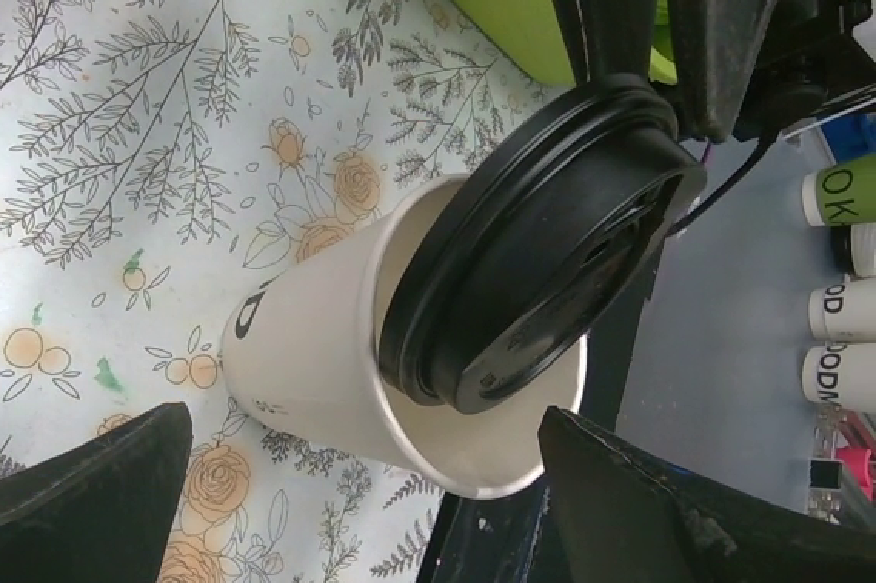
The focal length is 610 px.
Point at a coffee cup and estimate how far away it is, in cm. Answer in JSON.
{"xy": [839, 371], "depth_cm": 62.1}
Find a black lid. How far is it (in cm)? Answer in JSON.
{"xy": [556, 219], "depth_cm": 11.8}
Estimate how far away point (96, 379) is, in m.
0.205
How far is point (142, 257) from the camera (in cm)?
21.8
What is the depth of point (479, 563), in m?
0.319
